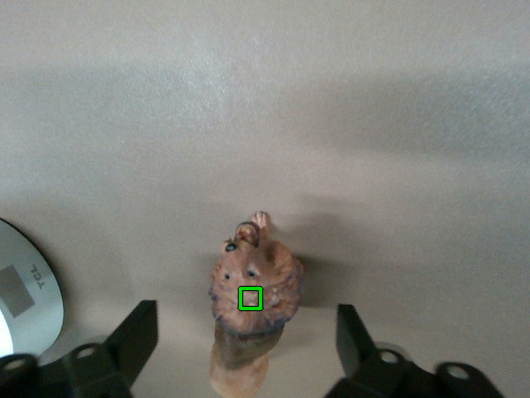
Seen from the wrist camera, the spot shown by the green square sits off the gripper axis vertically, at 0.033 meters up.
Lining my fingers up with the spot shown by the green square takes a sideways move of 0.004 meters right.
